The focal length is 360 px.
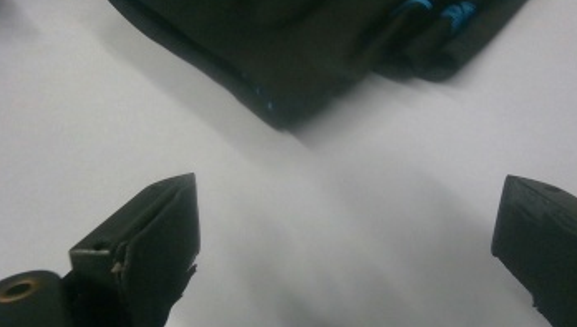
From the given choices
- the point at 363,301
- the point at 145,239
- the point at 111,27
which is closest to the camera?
the point at 145,239

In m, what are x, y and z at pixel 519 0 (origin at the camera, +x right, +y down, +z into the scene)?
(0.134, -0.095, 0.203)

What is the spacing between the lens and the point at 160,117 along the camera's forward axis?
19.1cm

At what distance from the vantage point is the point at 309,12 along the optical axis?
0.171 meters

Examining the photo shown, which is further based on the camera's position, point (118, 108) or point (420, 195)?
point (118, 108)

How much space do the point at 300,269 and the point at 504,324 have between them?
7.7cm

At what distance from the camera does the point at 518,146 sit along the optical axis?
16.1 cm

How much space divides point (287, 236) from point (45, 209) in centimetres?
11.1

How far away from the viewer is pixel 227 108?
0.191 metres

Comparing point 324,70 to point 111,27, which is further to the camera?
point 111,27

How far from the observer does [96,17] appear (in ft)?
0.806

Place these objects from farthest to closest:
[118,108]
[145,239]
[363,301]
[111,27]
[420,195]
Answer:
[111,27], [118,108], [420,195], [363,301], [145,239]

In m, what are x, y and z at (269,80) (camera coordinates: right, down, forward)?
(-0.008, -0.036, 0.158)

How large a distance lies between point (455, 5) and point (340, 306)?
0.155m

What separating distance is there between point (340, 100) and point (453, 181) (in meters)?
0.069

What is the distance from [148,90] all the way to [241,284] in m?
0.123

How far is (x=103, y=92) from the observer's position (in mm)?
205

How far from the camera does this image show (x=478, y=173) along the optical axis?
156 millimetres

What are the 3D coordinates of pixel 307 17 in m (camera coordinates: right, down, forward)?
(0.009, -0.068, 0.170)

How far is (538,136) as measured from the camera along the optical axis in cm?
16.4

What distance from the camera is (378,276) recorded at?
0.137m

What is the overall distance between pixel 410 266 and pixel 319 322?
1.63 inches

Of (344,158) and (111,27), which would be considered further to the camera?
(111,27)
